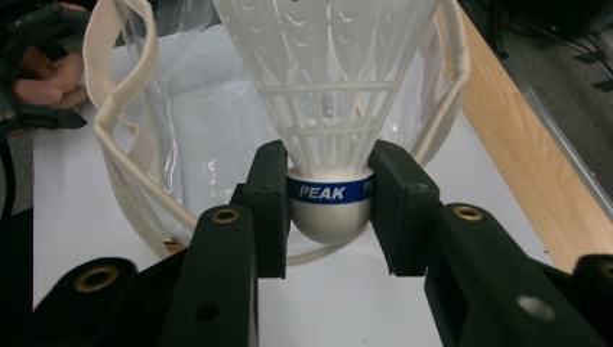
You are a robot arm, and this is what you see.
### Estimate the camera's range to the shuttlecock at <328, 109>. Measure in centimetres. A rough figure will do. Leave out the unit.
8

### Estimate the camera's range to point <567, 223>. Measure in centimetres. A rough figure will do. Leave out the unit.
35

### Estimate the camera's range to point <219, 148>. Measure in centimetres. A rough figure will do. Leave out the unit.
36

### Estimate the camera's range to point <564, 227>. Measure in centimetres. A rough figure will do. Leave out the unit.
34

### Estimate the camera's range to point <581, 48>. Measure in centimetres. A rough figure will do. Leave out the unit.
123

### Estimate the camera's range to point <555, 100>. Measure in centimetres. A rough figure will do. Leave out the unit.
115

